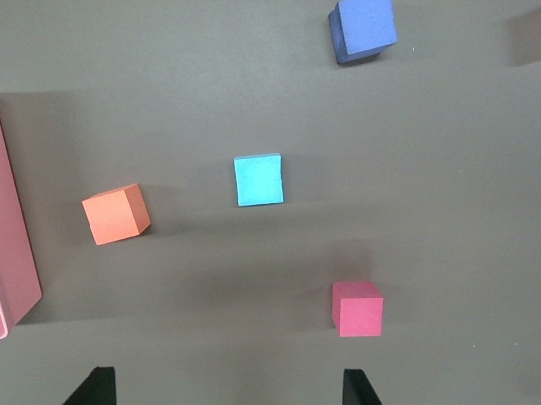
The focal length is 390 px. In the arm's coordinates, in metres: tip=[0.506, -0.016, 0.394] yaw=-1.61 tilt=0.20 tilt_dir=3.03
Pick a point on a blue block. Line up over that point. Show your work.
Blue block: pixel (362, 19)
Spot straight below the gripper: (250, 205)
Error right in the picture: about 0.132 m
Error up in the picture: about 0.212 m
Picture right, in the arm's axes = (cos(yaw), sin(yaw)) = (cos(-1.61), sin(-1.61)) = (-0.039, -0.999)
Picture up, in the arm's axes = (-sin(yaw), cos(yaw)) = (0.999, -0.039)
Move = error right * picture right + error up * picture up = 0.132 * (-0.039, -0.999) + 0.212 * (0.999, -0.039) = (0.207, -0.140) m
New position = tip + move = (0.506, -0.016) + (0.207, -0.140) = (0.713, -0.156) m
Distance to move = sqrt(0.207^2 + (-0.140)^2) = 0.250 m
Lined up already (within 0.02 m)? 0.250 >= 0.02, so no
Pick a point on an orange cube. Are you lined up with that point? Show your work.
Orange cube: pixel (116, 212)
Spot straight below the gripper: (250, 205)
Error right in the picture: about -0.172 m
Error up in the picture: about -0.007 m
Picture right, in the arm's axes = (cos(yaw), sin(yaw)) = (cos(-1.61), sin(-1.61)) = (-0.039, -0.999)
Picture up, in the arm's axes = (-sin(yaw), cos(yaw)) = (0.999, -0.039)
Move = error right * picture right + error up * picture up = -0.172 * (-0.039, -0.999) + (-0.007) * (0.999, -0.039) = (0.000, 0.172) m
New position = tip + move = (0.506, -0.016) + (0.000, 0.172) = (0.506, 0.156) m
Distance to move = sqrt(0.000^2 + 0.172^2) = 0.172 m
Lined up (within 0.02 m)? 0.172 >= 0.02, so no
